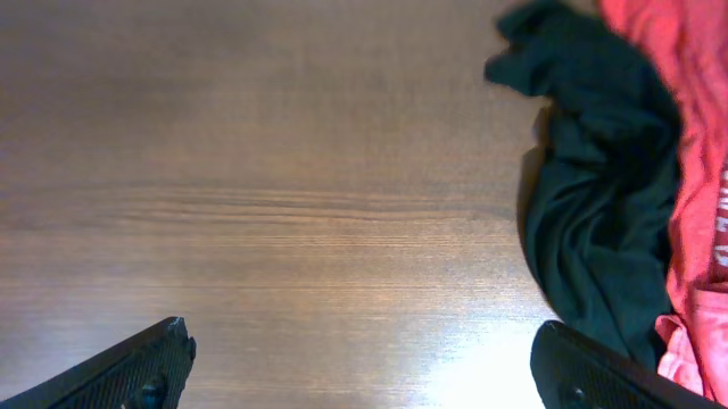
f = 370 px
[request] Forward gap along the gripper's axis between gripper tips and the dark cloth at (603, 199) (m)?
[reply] 0.264 m
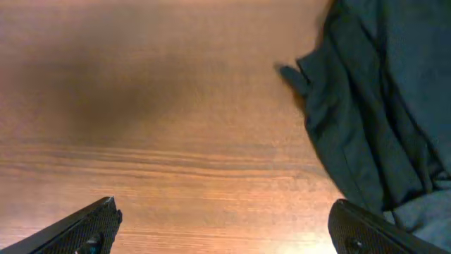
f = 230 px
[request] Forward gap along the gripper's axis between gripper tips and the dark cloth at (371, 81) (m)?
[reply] 0.228 m
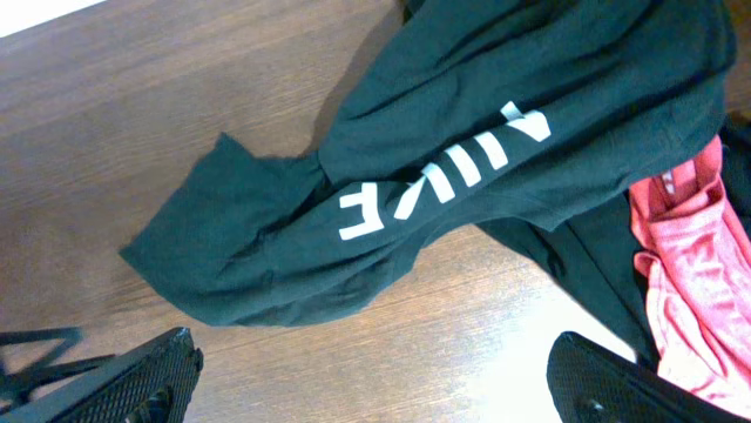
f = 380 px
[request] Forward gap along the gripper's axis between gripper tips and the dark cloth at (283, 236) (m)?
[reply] 0.285 m
